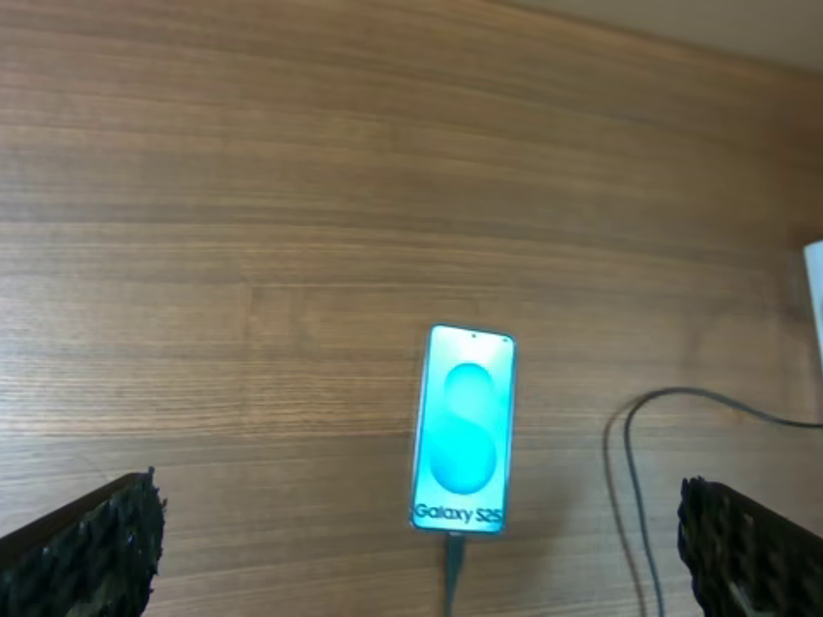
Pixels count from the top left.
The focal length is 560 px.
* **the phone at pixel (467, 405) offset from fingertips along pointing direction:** 27 cm
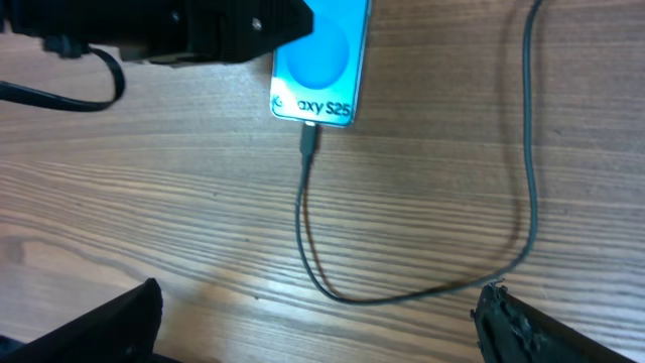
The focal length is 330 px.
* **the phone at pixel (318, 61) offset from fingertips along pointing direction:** 19 cm
